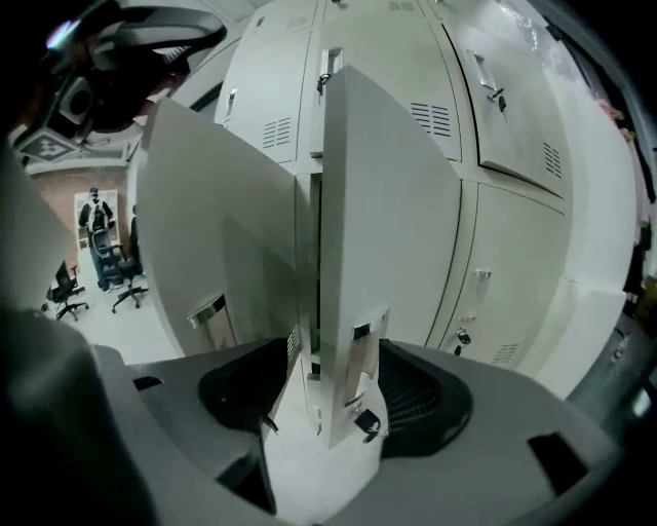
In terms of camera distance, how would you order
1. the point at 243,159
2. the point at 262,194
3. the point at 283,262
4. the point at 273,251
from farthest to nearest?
the point at 283,262 > the point at 273,251 > the point at 262,194 > the point at 243,159

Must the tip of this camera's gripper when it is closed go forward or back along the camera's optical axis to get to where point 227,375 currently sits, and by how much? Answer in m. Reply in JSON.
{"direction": "back", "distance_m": 0.060}

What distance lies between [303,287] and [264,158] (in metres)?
0.242

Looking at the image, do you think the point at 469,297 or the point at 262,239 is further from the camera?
the point at 469,297

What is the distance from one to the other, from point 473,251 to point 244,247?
0.344 m

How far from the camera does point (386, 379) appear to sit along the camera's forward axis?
0.074 meters

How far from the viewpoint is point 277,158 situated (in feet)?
0.879

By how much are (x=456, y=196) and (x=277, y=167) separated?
10.59 inches

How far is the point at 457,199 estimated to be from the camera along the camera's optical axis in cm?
18.8

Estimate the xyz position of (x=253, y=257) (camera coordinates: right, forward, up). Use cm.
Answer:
(-9.1, 17.6, 0.8)

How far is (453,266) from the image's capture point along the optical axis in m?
0.226

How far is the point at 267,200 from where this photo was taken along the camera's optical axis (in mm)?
193

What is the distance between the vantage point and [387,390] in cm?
7.2

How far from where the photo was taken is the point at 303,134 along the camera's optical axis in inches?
9.48

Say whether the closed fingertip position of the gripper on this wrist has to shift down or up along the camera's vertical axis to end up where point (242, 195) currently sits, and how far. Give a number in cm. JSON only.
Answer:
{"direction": "up", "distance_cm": 12.6}

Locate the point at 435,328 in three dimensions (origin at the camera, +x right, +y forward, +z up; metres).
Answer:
(0.212, 0.261, -0.127)

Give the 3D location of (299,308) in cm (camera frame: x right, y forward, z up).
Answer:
(-6.8, 34.1, -10.1)

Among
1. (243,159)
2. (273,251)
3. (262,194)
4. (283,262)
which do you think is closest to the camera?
(243,159)

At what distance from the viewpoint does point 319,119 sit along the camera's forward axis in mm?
213

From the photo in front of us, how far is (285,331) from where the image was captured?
0.283 metres

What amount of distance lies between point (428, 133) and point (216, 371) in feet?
1.152

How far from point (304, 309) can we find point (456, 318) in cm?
31.8

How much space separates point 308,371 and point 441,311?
14.51 inches

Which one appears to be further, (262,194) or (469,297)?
(469,297)

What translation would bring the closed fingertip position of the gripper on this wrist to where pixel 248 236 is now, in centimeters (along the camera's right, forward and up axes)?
(-8.5, 5.9, 8.4)

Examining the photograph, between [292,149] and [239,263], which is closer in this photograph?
[239,263]

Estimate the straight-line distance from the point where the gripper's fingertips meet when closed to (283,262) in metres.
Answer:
0.178
